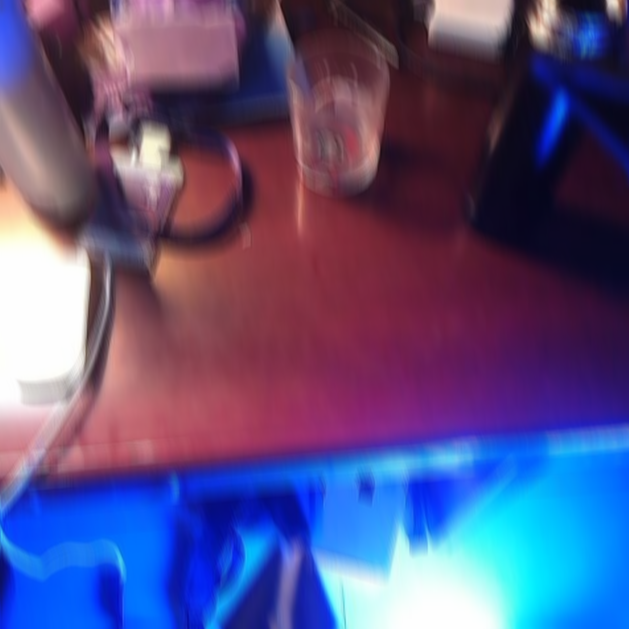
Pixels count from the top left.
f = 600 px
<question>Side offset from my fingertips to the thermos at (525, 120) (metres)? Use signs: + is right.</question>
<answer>0.123</answer>
